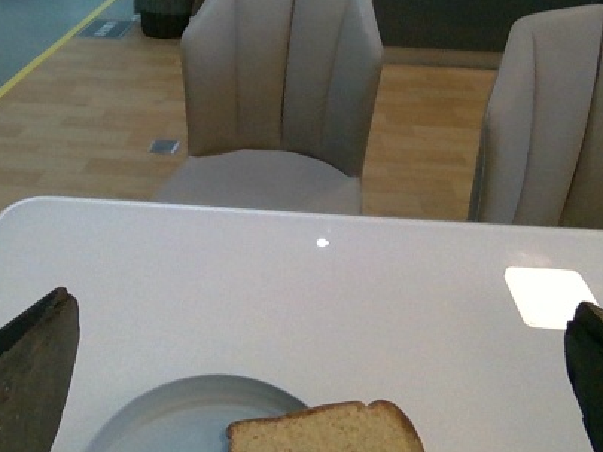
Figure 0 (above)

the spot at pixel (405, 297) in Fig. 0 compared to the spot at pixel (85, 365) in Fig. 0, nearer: the spot at pixel (85, 365) in Fig. 0
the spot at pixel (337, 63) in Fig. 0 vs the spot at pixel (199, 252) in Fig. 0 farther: the spot at pixel (337, 63) in Fig. 0
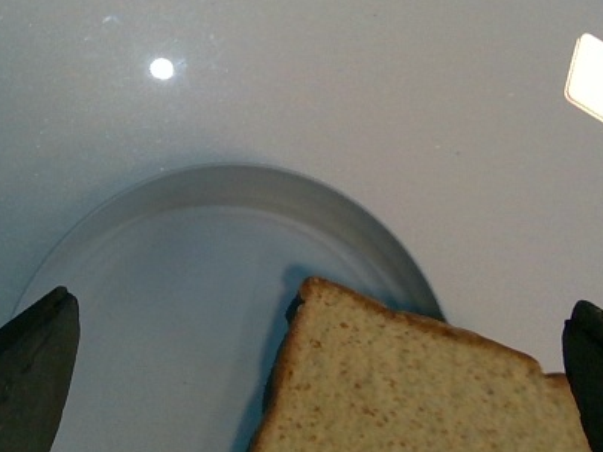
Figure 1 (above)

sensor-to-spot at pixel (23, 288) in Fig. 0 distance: 63.6 cm
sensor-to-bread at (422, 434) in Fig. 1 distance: 25.6 cm
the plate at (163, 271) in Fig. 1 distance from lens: 27.1 cm
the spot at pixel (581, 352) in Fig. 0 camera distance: 10.0 cm
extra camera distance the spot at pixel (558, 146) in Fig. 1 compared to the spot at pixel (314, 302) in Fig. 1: 11.2 cm
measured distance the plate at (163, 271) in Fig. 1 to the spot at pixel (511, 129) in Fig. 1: 23.4 cm
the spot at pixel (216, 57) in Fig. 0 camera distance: 118.4 cm
